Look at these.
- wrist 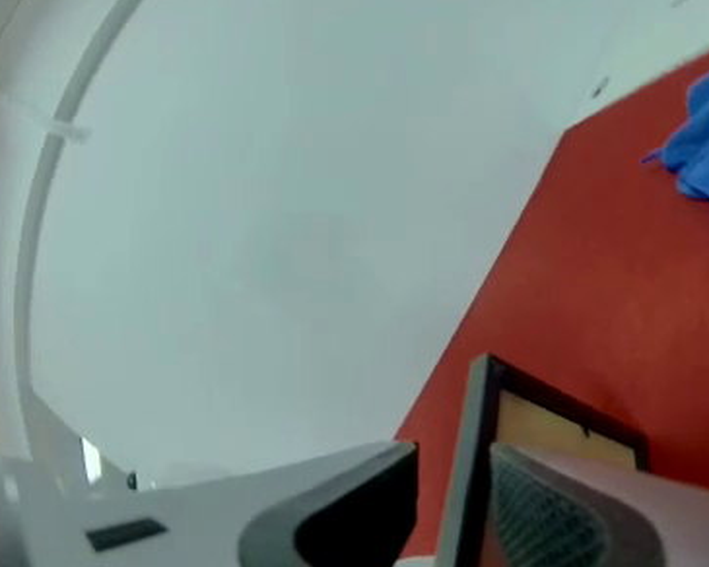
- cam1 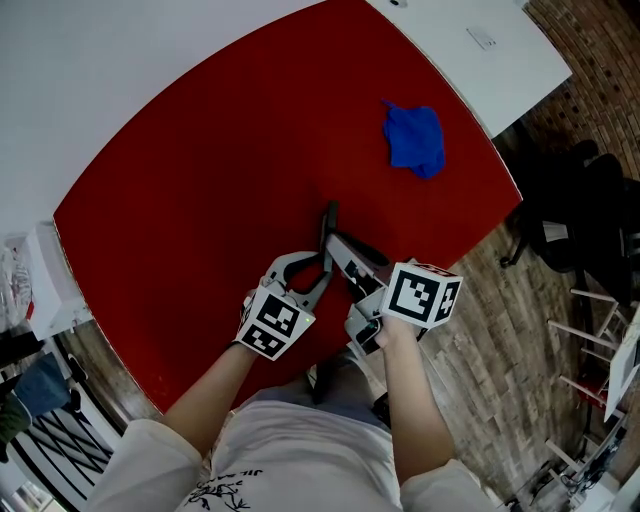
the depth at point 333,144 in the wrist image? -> Point 333,144 in the wrist image sits 653 millimetres from the camera.
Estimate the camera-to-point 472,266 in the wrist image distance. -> Point 472,266 in the wrist image appears at a camera distance of 628 millimetres.
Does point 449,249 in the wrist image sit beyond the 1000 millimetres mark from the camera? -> No
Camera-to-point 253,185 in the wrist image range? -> From where the picture was taken, point 253,185 in the wrist image is about 695 millimetres away.
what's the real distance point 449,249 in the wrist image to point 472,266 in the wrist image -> A straight line from point 449,249 in the wrist image to point 472,266 in the wrist image would be 68 millimetres long.
